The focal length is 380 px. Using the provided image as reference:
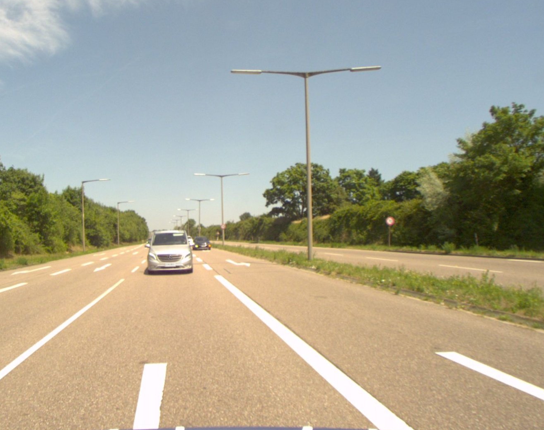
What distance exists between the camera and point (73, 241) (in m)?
45.6

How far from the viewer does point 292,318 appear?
7674 mm

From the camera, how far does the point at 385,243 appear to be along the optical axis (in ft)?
123

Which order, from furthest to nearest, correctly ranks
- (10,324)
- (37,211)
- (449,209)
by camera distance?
(37,211) → (449,209) → (10,324)

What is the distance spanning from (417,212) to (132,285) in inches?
1035

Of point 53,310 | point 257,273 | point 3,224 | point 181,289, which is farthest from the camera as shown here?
point 3,224

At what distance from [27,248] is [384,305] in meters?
30.5

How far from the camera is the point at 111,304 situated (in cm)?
885

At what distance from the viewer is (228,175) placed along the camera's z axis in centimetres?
4653

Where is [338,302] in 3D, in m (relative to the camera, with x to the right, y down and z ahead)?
(1.44, 2.10, 9.53)

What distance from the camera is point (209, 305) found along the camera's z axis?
29.1 ft

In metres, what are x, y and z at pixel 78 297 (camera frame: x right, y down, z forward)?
(-5.62, 2.38, 9.82)

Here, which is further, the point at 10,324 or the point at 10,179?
the point at 10,179

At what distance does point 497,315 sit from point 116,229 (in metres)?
73.0

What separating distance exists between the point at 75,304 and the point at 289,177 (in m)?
61.2

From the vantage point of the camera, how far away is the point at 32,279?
47.8 feet

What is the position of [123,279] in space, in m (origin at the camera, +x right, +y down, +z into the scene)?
(-6.02, 2.58, 14.18)

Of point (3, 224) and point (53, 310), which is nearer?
point (53, 310)

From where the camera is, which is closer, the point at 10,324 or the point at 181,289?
the point at 10,324

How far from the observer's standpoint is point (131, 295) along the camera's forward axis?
33.7 feet

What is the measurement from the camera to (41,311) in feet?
25.5

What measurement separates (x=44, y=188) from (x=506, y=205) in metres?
36.2

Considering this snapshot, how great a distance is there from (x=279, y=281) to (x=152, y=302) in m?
5.49
